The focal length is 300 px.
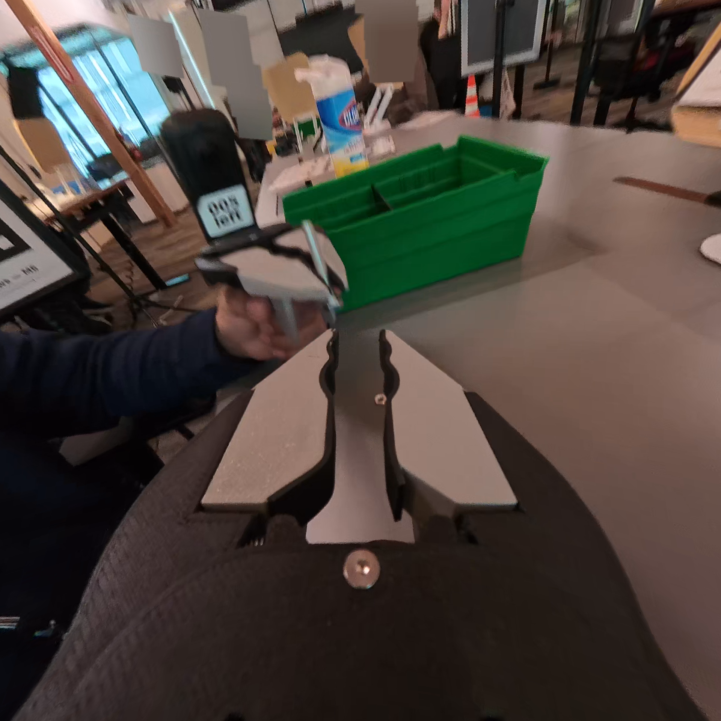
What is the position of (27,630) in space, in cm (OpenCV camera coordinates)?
(-23.1, 18.7, 21.0)

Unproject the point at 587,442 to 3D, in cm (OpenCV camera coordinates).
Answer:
(14.7, 5.3, 19.6)

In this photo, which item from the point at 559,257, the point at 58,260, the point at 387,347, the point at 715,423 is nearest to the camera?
the point at 387,347

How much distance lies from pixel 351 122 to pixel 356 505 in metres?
0.731

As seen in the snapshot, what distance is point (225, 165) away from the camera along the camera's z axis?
222mm

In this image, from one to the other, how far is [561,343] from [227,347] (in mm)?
301

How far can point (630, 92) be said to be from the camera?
78.01 inches

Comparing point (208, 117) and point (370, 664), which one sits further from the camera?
point (208, 117)

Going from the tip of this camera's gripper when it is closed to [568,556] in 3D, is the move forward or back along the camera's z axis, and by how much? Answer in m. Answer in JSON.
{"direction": "back", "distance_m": 0.098}

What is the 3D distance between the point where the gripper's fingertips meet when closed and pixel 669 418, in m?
0.209

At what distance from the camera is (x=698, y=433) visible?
0.599ft

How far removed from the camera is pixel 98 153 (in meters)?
4.469

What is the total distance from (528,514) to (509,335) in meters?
0.246

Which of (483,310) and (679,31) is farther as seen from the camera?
(679,31)

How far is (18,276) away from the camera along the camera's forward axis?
62.2 cm

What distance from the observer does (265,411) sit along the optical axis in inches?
3.42

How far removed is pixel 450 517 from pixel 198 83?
683.5 cm

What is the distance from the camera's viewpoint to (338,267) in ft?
0.531

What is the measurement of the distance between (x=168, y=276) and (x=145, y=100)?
4189mm

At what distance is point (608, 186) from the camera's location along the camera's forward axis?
431 mm

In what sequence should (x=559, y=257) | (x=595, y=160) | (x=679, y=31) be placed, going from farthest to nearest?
(x=679, y=31), (x=595, y=160), (x=559, y=257)

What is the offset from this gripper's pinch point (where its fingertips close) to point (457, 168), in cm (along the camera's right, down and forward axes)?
(14.8, -27.6, 30.4)

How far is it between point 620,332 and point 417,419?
26.1 cm

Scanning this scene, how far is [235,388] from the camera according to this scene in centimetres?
32.6

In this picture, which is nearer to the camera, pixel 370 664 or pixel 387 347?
pixel 370 664

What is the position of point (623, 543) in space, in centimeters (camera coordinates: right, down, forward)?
(13.6, 9.5, 15.6)

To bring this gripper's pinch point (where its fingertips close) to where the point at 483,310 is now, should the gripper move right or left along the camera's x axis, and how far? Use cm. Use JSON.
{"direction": "right", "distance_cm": 12.7}
